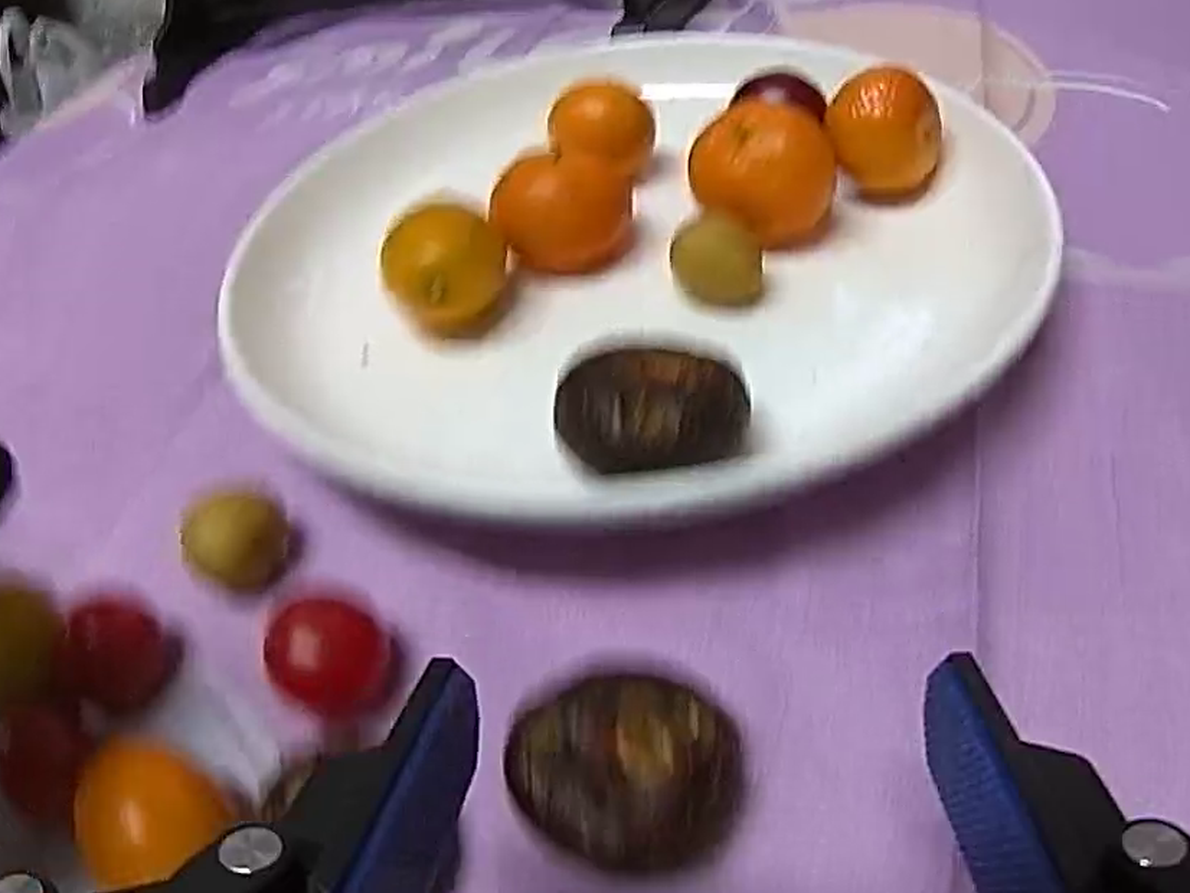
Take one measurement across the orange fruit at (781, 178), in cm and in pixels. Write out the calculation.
Physical span ≈ 4.5 cm
Opposite edges: (708, 127), (828, 210)
Apparent span = √((828 - 708)² + (210 - 127)²) = 146 px
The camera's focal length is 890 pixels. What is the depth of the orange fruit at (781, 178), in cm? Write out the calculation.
Depth = focal length · physical span / apparent span = 890 · 4.5 / 146 = 27.4 cm
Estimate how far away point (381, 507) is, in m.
0.217
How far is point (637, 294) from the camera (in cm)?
26.5
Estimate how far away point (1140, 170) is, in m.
0.288
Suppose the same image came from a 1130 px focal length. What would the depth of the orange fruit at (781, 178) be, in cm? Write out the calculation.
Depth = focal length · physical span / apparent span = 1130 · 4.5 / 146 = 34.8 cm
